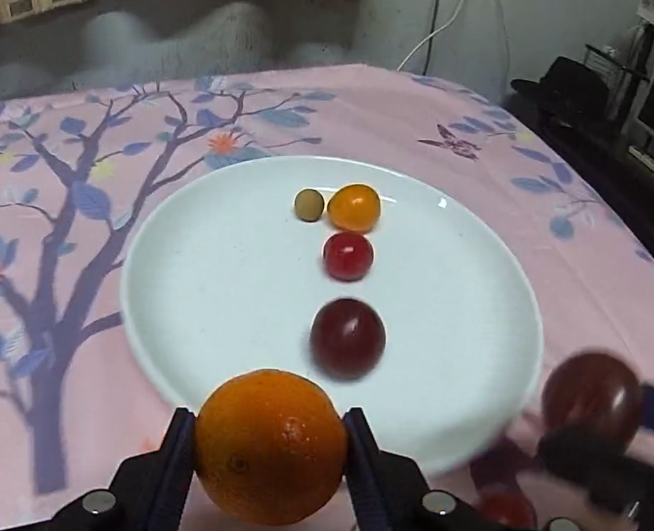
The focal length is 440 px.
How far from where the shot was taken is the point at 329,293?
0.278 meters

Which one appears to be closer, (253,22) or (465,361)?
(465,361)

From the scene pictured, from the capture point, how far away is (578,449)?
0.106 meters

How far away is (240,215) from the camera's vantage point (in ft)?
1.021

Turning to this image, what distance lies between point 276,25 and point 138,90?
552 mm

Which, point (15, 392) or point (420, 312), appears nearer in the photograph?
point (15, 392)

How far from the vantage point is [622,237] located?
0.392 metres

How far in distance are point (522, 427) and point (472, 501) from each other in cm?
6.1

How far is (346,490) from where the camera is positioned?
0.189 meters

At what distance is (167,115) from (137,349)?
1.010ft

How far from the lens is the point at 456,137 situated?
490mm

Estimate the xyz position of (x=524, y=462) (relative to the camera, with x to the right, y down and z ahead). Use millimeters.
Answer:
(119, 109, 215)

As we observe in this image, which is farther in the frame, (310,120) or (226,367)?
(310,120)

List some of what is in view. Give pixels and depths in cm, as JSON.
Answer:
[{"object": "white plate", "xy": [217, 273], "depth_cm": 27.3}, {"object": "dark plum", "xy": [348, 339], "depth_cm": 21.3}, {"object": "red cherry tomato", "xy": [348, 256], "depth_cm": 27.3}, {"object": "green olive-like fruit", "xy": [309, 203], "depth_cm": 31.9}, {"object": "small orange fruit", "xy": [353, 206], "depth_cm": 31.0}]

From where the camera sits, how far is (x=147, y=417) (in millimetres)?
198

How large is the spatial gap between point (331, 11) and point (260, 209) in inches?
31.55

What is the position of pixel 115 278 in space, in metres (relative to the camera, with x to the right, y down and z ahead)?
(-0.138, 0.007, 0.261)

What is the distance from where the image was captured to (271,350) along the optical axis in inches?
9.38
